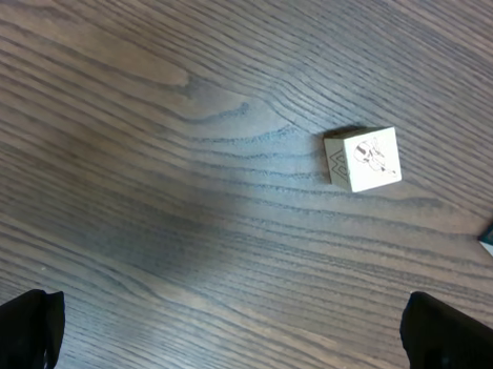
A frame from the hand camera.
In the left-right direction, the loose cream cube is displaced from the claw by 80 millimetres to the right.
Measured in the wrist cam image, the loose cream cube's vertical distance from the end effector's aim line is 5 millimetres up.
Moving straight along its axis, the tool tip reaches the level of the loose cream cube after 106 millimetres.
